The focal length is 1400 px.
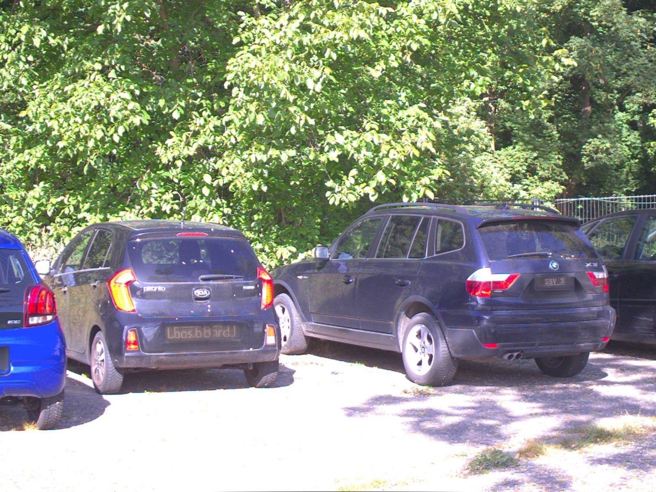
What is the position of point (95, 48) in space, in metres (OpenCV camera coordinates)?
(-3.41, -2.89, 20.65)

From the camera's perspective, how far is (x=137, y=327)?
11.6m

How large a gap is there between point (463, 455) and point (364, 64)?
11.6 metres

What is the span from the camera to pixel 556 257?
12546mm

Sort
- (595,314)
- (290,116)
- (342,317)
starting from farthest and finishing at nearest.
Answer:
1. (290,116)
2. (342,317)
3. (595,314)

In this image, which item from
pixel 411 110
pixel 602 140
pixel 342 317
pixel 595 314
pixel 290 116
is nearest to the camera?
pixel 595 314

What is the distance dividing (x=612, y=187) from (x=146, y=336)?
35.7 metres

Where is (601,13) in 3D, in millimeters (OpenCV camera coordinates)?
(7500, -6325, 38451)

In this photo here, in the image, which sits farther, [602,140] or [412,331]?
[602,140]

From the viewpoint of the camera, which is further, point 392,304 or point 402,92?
point 402,92

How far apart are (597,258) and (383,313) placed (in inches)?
87.9

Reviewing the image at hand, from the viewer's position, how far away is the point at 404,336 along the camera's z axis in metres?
13.3

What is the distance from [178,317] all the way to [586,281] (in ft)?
12.2

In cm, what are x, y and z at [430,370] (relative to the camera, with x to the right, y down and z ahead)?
(94, 113, 1292)

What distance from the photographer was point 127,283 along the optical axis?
38.8ft

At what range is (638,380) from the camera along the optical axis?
13.7m

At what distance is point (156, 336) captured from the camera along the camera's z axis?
37.9ft

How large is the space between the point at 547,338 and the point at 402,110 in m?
8.30

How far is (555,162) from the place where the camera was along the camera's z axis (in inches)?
1403

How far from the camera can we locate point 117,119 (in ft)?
65.0

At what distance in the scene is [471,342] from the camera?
12431mm

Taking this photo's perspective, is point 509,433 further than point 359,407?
No

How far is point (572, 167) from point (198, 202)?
1836cm
